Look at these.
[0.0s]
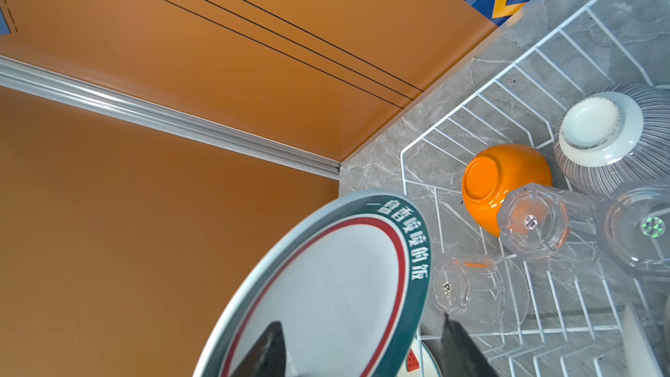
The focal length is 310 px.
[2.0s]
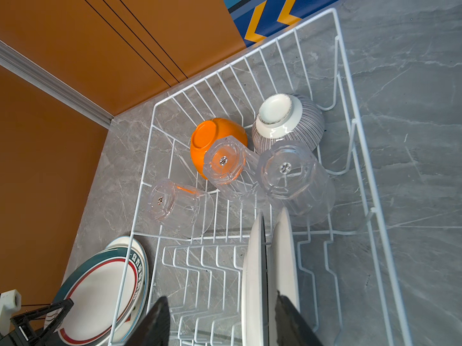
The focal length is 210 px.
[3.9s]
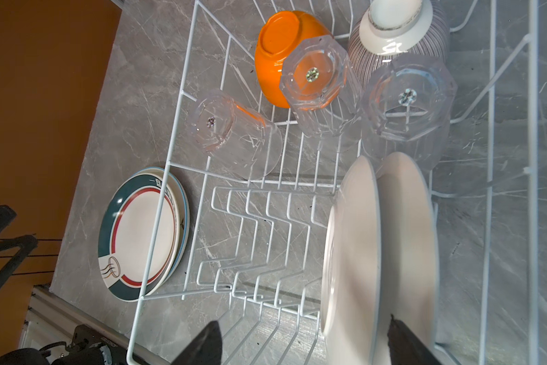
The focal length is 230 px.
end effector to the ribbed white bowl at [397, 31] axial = 20.2 centimeters.
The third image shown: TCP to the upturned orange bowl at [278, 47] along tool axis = 26.1 centimeters.
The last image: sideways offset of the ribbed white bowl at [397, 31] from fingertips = Right 9.2 centimeters.
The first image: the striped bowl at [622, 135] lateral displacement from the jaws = Right 23.2 centimeters.
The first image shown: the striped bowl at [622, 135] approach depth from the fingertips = 19.0 centimeters.
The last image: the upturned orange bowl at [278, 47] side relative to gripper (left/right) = Left.
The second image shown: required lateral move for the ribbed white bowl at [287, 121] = Right.
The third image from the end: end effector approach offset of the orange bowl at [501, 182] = 25.2 centimeters.
